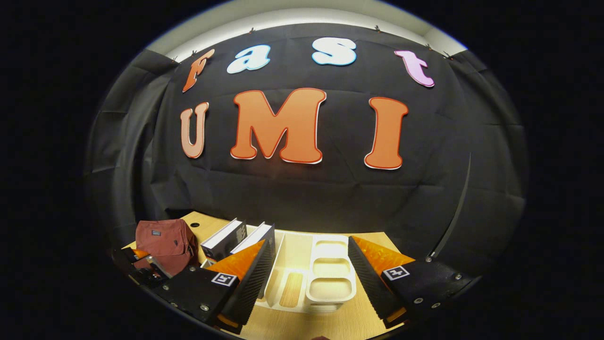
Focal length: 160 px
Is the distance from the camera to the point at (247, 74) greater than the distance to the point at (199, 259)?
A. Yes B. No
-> A. Yes
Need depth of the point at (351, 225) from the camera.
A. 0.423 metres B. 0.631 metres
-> B. 0.631 metres
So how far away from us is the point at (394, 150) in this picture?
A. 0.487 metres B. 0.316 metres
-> A. 0.487 metres
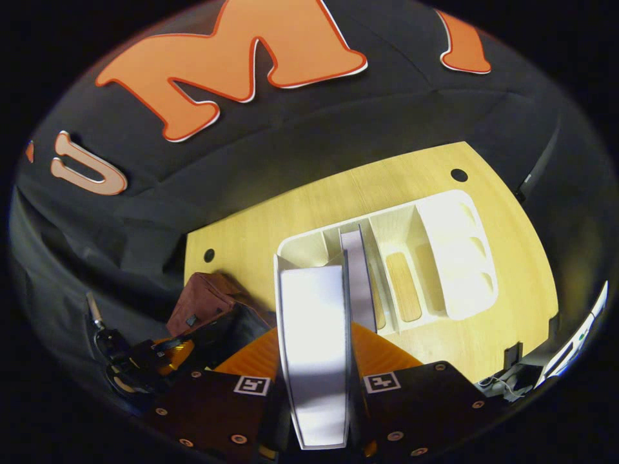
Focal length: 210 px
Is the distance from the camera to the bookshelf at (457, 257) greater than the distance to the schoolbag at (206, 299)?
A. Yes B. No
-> B. No
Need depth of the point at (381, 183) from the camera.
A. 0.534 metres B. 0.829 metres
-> A. 0.534 metres
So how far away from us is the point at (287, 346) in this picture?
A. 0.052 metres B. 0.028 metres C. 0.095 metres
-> C. 0.095 metres
